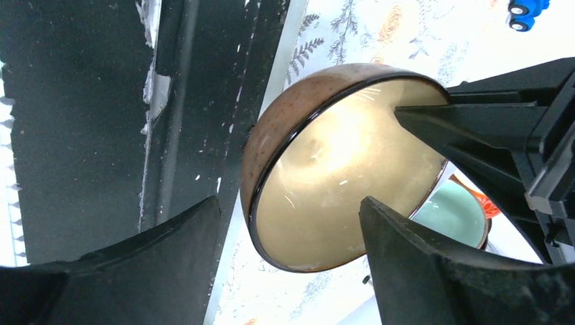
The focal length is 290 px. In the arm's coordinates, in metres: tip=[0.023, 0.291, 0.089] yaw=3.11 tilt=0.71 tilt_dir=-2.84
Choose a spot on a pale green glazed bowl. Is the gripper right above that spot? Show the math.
Pale green glazed bowl: pixel (449, 213)
Going straight down, the gripper lands at: (211, 134)
Gap right in the picture ~ 0.303 m
Gap up in the picture ~ -0.216 m
Picture right, in the arm's axes = (cos(yaw), sin(yaw)) = (cos(3.11), sin(3.11)) = (-1.000, 0.032)
Picture up, in the arm's axes = (-sin(yaw), cos(yaw)) = (-0.032, -1.000)
Move = gap right * picture right + gap up * picture up = 0.303 * (-1.000, 0.032) + (-0.216) * (-0.032, -1.000) = (-0.296, 0.226) m
Goal = tip + move = (0.023, 0.291) + (-0.296, 0.226) = (-0.273, 0.517) m
Distance to move = sqrt((-0.296)**2 + 0.226**2) = 0.372 m
Lined up (within 0.02 m)? 0.372 >= 0.02, so no
